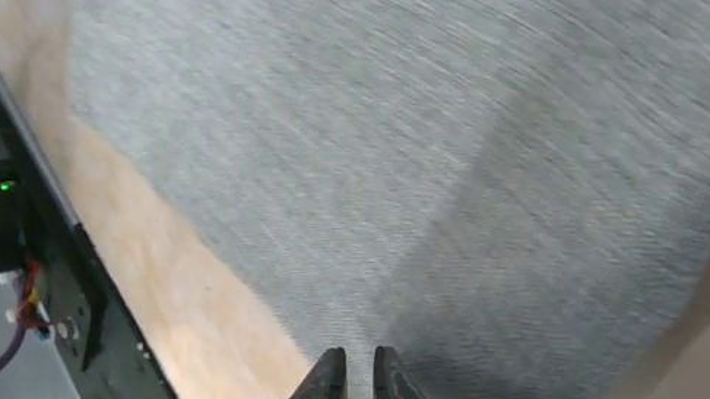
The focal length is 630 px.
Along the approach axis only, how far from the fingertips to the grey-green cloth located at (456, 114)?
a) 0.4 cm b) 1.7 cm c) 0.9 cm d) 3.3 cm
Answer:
d) 3.3 cm
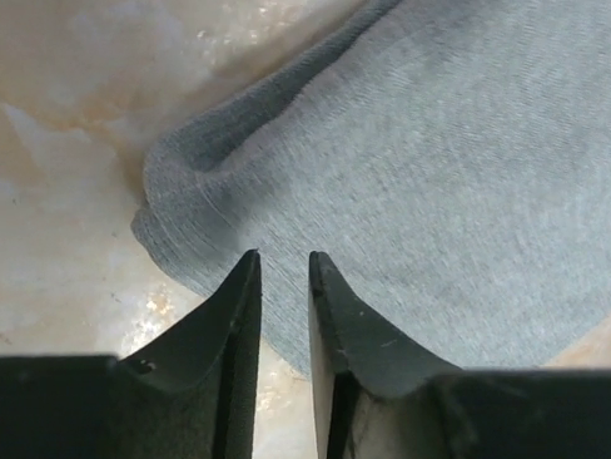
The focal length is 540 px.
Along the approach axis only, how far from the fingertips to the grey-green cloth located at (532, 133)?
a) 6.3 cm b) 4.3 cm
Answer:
a) 6.3 cm
